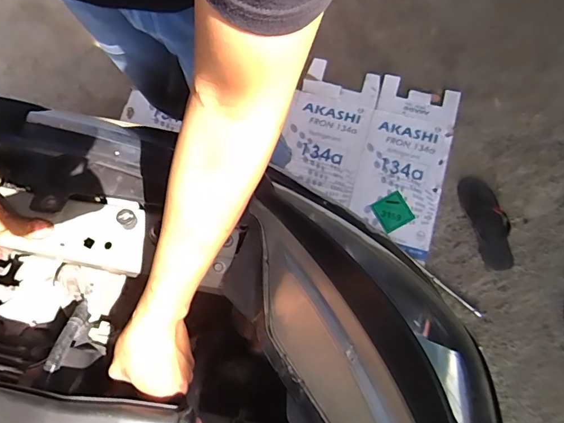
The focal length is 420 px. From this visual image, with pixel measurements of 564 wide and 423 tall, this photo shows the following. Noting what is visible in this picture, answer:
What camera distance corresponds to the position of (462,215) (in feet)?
3.916

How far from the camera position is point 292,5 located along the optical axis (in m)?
0.217

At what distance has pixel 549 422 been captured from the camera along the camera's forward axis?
41.53 inches

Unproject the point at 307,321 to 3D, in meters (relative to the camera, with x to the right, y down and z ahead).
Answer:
(0.026, 0.113, 0.432)

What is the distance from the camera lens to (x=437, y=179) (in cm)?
122.3

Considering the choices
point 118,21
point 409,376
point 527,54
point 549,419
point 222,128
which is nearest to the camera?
point 222,128

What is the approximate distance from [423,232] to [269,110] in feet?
3.339

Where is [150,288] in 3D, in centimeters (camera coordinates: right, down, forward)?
(-13.2, 7.7, 42.6)

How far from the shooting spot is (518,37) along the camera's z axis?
1250 millimetres

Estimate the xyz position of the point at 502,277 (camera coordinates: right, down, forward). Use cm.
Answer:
(60.1, 18.0, 114.9)

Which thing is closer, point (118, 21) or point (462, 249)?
point (118, 21)

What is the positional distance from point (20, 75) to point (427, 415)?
156.5cm

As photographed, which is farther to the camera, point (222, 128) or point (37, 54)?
point (37, 54)

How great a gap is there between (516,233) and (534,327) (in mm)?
255

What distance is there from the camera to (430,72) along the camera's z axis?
1377 mm

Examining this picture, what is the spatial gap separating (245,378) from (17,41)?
1.396m

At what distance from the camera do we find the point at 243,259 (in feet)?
1.597

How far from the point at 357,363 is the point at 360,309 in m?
0.049

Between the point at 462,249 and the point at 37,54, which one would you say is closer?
the point at 462,249

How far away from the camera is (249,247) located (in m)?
0.494

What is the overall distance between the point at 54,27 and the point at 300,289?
1.384m

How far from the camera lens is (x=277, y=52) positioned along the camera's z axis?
25.4 centimetres

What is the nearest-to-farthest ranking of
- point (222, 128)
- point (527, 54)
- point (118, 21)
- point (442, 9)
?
point (222, 128), point (118, 21), point (527, 54), point (442, 9)
